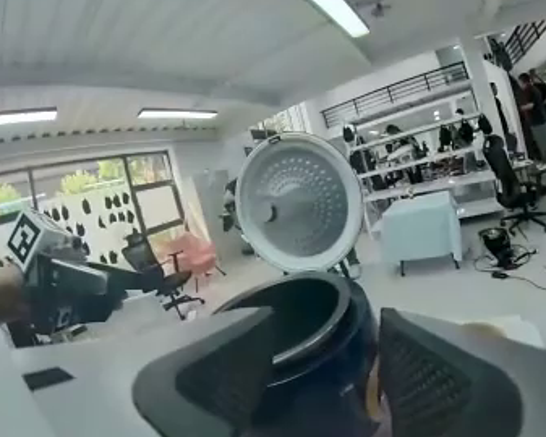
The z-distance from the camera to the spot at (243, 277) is 3.7 m.
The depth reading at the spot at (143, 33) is 1.9 m.
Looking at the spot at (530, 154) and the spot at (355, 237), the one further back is the spot at (530, 154).
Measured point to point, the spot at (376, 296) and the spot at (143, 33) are 3.2 m apart.
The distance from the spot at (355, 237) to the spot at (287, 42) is 3.0 m.
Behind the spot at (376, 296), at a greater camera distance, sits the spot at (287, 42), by 0.5 m.
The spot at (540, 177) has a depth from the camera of 1.5 m.
